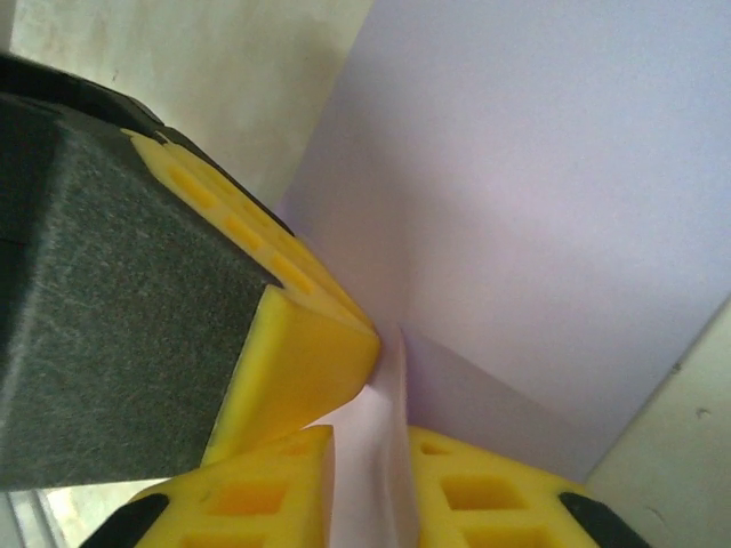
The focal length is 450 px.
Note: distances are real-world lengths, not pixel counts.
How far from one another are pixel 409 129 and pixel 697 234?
0.06 metres

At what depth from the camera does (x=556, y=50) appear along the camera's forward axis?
0.09 metres

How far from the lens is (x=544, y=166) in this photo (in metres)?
0.09

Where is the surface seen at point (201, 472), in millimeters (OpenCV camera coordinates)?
(-26, 31, 71)

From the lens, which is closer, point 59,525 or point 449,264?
point 449,264

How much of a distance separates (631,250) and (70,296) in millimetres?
87

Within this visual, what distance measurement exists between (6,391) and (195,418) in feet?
0.09

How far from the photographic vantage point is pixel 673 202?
7.1 cm

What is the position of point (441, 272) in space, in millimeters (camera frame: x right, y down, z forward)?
(16, -1, 96)

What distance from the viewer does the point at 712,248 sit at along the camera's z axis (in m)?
0.07

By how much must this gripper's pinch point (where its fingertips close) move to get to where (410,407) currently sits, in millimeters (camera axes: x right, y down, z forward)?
(9, -7, 5)

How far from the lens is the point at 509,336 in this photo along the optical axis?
86 millimetres

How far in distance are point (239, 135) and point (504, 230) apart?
9.5 centimetres

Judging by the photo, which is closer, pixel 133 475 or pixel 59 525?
pixel 133 475

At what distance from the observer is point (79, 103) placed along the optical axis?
0.09 meters

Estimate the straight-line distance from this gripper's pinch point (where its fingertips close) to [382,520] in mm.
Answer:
20

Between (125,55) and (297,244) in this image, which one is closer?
(297,244)

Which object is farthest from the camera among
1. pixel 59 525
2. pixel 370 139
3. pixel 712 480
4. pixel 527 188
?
pixel 59 525

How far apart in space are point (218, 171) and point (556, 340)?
3.30 inches

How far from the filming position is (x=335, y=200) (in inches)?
4.58

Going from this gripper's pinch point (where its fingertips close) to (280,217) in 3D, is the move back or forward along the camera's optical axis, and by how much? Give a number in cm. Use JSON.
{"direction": "forward", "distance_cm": 3.5}

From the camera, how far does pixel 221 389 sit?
71 mm

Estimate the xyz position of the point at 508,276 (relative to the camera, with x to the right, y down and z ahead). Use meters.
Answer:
(0.028, 0.000, 0.087)

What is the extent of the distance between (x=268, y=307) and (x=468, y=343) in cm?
4.3

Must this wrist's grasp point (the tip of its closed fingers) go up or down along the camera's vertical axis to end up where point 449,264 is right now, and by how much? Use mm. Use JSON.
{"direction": "up", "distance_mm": 38}

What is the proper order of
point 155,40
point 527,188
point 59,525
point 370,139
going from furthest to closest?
point 59,525, point 155,40, point 370,139, point 527,188

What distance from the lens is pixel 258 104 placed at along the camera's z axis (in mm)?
139
